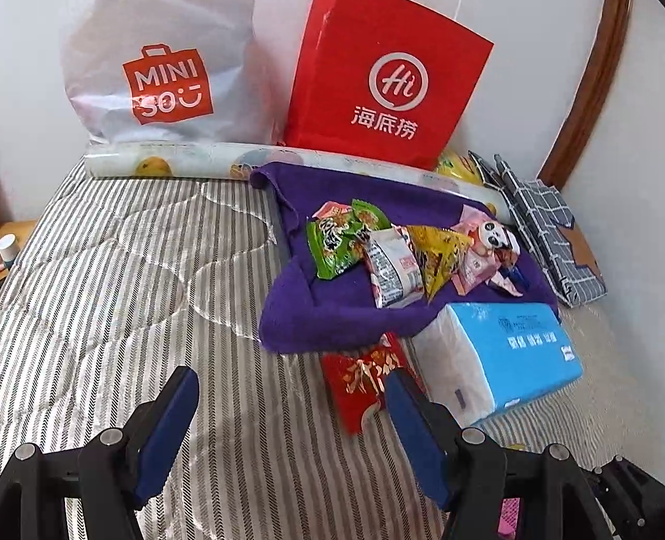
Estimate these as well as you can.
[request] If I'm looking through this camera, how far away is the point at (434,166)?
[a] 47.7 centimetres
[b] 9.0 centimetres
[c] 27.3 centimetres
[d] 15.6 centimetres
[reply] [a]
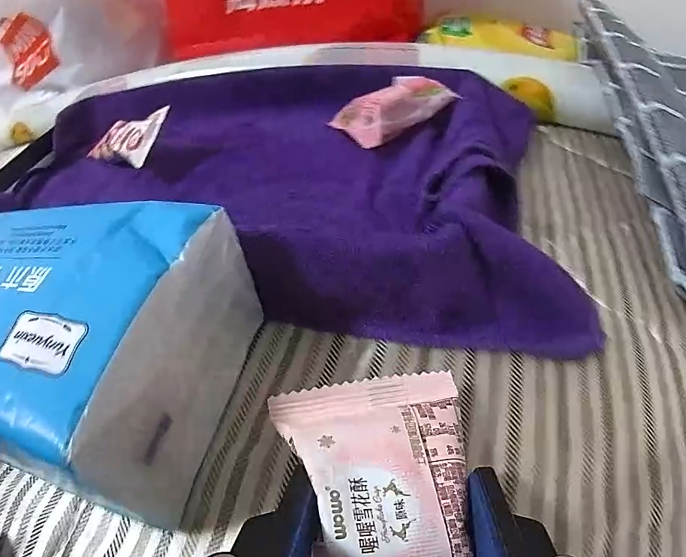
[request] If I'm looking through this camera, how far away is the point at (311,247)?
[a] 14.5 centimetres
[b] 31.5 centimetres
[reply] [a]
